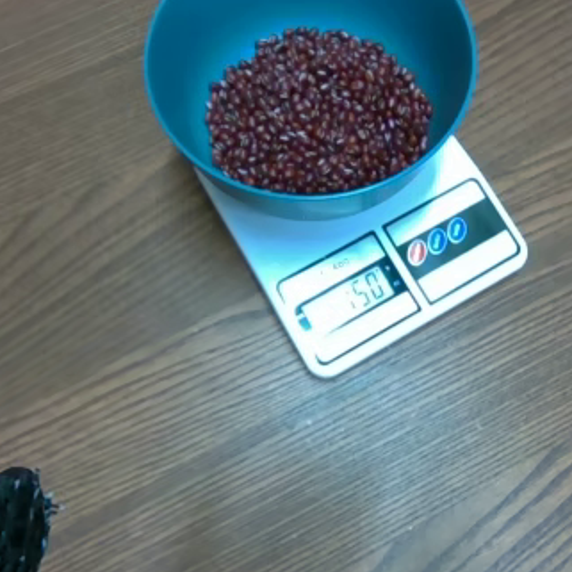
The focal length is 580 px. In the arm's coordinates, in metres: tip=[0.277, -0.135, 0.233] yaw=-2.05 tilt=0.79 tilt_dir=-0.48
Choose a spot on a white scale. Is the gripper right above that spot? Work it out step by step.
White scale: pixel (367, 271)
Where the gripper would land: (322, 498)
Offset right in the image ≈ 0.025 m
Offset up in the image ≈ 0.128 m
Image right, in the arm's axes = (cos(yaw), sin(yaw)) = (cos(-2.05), sin(-2.05)) = (-0.461, -0.887)
Image up, in the arm's axes = (-sin(yaw), cos(yaw)) = (0.887, -0.461)
Move = offset right × image right + offset up × image up = 0.025 × (-0.461, -0.887) + 0.128 × (0.887, -0.461) = (0.102, -0.081) m
New position = tip + move = (0.277, -0.135) + (0.102, -0.081) = (0.379, -0.216) m
Distance to move = √(0.102² + (-0.081)²) = 0.130 m
Lined up (within 0.02 m)? 0.130 ≥ 0.02, so no
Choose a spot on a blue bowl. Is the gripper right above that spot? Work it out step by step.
Blue bowl: pixel (221, 11)
Where the gripper would land: (322, 498)
Offset right in the image ≈ -0.062 m
Offset up in the image ≈ 0.267 m
Image right, in the arm's axes = (cos(yaw), sin(yaw)) = (cos(-2.05), sin(-2.05)) = (-0.461, -0.887)
Image up, in the arm's axes = (-sin(yaw), cos(yaw)) = (0.887, -0.461)
Move = offset right × image right + offset up × image up = -0.062 × (-0.461, -0.887) + 0.267 × (0.887, -0.461) = (0.265, -0.068) m
New position = tip + move = (0.277, -0.135) + (0.265, -0.068) = (0.542, -0.203) m
Distance to move = √(0.265² + (-0.068)²) = 0.274 m
Lined up (within 0.02 m)? 0.274 ≥ 0.02, so no
